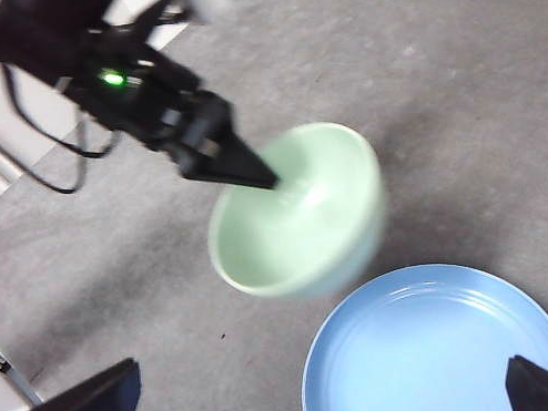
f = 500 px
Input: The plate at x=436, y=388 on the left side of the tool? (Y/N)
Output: N.
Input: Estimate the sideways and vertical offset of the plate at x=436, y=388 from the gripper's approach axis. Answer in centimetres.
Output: 8.8 to the right, then 16.6 down
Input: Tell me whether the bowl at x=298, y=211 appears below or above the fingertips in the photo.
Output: Above.
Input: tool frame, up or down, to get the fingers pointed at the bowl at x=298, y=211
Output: down
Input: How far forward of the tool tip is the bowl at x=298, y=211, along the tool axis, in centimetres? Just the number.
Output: 31.0
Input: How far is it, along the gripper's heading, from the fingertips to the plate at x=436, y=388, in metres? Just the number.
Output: 0.220
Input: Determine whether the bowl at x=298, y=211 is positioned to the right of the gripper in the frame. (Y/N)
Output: N.
